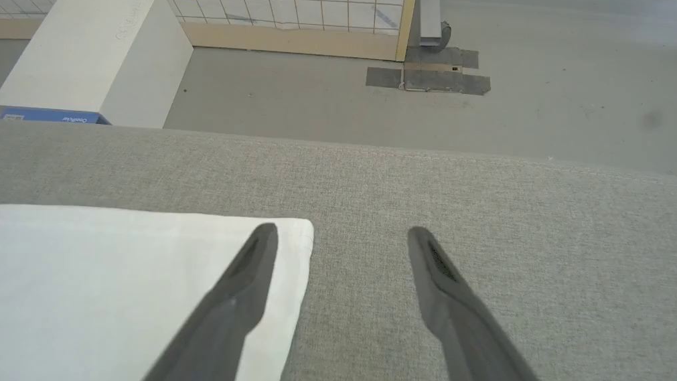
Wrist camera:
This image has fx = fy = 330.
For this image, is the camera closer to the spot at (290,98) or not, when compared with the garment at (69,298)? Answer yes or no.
no

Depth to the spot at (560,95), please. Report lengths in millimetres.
665 mm

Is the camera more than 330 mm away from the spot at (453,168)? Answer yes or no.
no

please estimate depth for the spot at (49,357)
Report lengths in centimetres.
15.7 cm

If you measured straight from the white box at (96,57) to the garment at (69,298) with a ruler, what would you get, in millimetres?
560 mm

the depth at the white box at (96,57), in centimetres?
56.1 cm

